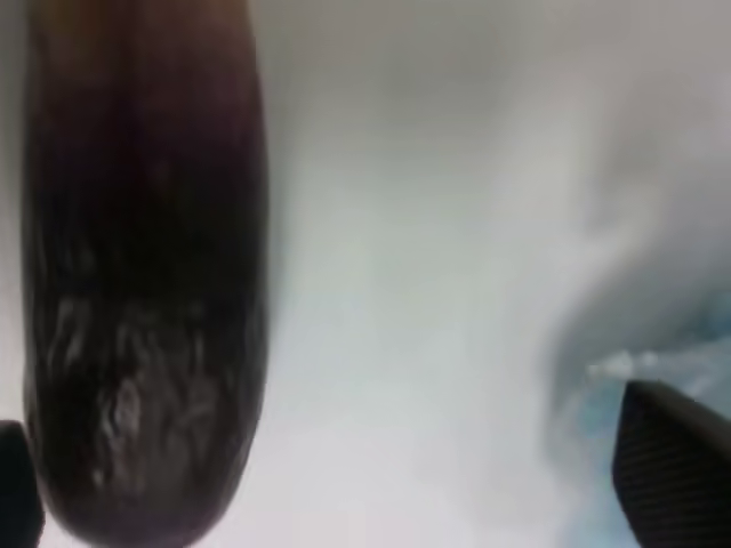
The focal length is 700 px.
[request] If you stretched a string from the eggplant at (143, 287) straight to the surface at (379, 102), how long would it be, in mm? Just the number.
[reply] 62
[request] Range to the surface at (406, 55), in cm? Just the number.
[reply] 14.1
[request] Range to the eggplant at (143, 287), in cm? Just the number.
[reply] 11.4
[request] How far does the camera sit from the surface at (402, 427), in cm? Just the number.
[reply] 18.4
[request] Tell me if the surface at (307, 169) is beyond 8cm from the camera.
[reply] yes
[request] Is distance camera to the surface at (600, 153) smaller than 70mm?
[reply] no
